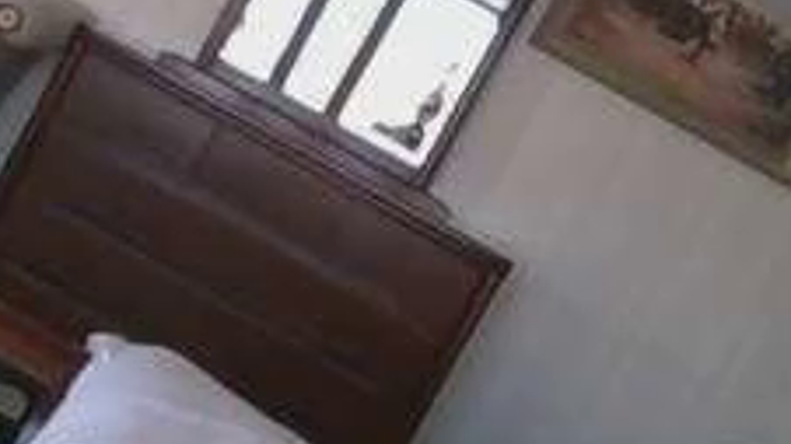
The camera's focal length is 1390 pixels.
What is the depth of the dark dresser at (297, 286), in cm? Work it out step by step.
Physical size ≈ 112.9 cm
Endpoints: (21, 141), (448, 366)
Size in pixels = √((448 - 21)² + (366 - 141)²) = 483 px
Depth = focal length · physical size / size in pixels = 1390 · 112.9 / 483 = 324.9 cm
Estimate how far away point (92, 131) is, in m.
3.219
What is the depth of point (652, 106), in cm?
366.9
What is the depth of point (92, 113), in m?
3.217
